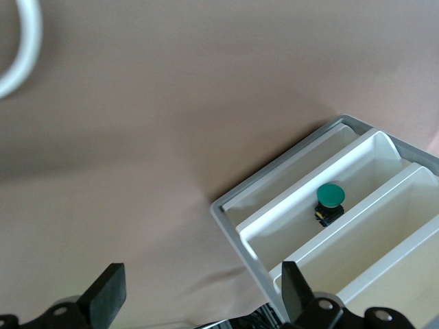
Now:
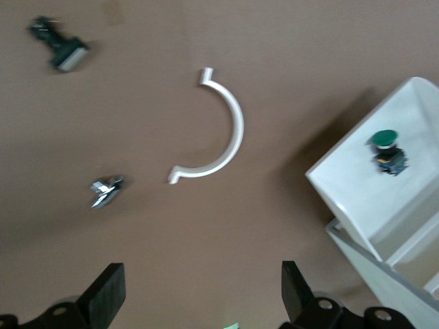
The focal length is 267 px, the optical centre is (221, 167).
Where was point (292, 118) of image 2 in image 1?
[163, 31]
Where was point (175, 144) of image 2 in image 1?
out of view
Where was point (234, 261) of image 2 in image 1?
[63, 248]
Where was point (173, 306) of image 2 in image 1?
out of view
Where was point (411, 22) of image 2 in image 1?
out of view
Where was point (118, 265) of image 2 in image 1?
on the gripper
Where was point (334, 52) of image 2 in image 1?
out of view
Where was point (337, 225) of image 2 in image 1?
[223, 206]
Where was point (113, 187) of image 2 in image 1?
out of view
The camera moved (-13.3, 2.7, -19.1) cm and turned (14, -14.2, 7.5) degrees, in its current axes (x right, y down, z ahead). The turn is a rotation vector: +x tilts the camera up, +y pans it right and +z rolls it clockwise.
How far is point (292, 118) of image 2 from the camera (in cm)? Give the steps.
Match in image 1: (163, 31)
Lens distortion: small
Corrected for the turn = (163, 31) rotated by (-14, 14.2, -7.5) degrees = (221, 111)
Shift in x = 221 - 292 = -71 px
Pixels from centre = 221 - 221 = 0 px
Depth = (focal length * move right - pixels from centre * move ahead) / shift = (267 * (-13.3) - 0 * (-19.1)) / (-71) = (-3551.1 - 0) / (-71) = -3551.1 / (-71) = 50.0 cm
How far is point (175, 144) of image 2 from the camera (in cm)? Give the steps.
Match in image 1: out of view, so can't triangulate
Estimated depth: about 44.4 cm
